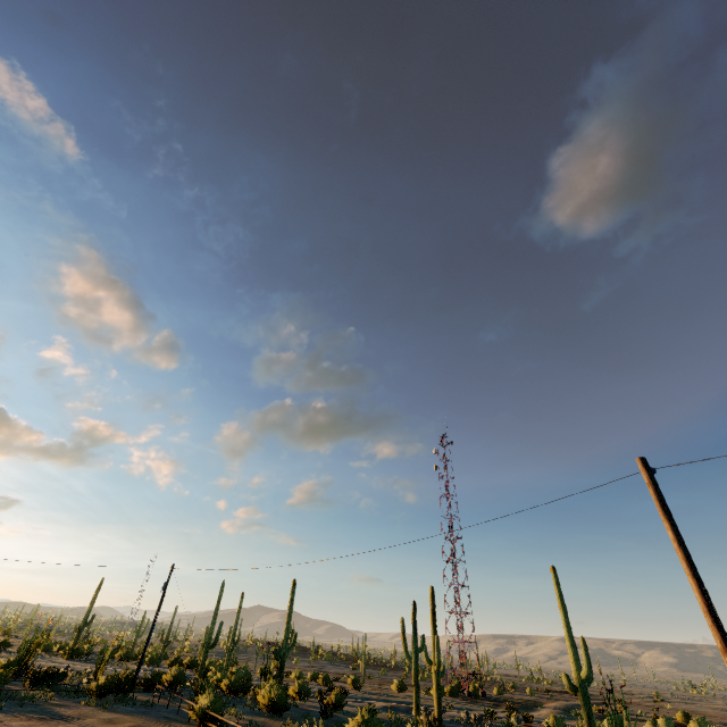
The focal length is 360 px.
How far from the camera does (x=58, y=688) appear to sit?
27750 millimetres

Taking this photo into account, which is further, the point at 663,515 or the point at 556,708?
the point at 556,708

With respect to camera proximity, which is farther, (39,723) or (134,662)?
(134,662)

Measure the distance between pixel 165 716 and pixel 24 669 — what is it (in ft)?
66.3

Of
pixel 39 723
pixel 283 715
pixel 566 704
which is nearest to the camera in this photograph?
pixel 39 723

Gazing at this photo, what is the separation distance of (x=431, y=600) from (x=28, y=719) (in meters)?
29.7

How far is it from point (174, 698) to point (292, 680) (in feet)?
169

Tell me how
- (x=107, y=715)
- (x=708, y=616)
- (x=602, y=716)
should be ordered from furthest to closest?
(x=602, y=716) > (x=107, y=715) > (x=708, y=616)

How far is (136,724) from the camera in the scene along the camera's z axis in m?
20.1

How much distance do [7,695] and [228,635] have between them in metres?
26.9

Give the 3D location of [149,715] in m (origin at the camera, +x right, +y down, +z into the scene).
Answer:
(-13.36, 21.94, 22.69)

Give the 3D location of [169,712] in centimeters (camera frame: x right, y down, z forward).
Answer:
(-1275, 2299, 2392)

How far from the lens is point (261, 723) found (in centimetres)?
2388

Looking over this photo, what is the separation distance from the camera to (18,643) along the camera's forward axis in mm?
79188

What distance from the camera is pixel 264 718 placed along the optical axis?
82.7ft

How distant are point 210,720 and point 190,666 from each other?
51.6 m

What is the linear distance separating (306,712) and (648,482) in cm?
3398

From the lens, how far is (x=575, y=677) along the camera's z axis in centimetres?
2352

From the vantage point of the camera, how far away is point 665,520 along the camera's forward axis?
7719 millimetres

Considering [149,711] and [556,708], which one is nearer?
[149,711]

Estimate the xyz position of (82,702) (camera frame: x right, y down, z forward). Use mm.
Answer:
(-17995, 21702, 23266)

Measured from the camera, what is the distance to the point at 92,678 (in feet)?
101

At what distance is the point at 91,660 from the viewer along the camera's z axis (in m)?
59.3
